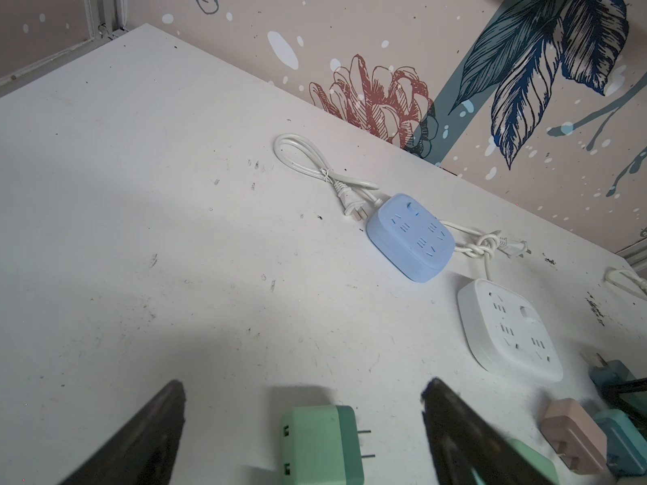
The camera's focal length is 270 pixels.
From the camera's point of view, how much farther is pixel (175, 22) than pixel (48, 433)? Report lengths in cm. 28.5 cm.
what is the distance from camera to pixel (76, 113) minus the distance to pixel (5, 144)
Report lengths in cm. 4.8 cm.
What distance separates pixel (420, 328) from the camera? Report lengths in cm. 29.3 cm.
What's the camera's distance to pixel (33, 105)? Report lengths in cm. 23.5 cm.
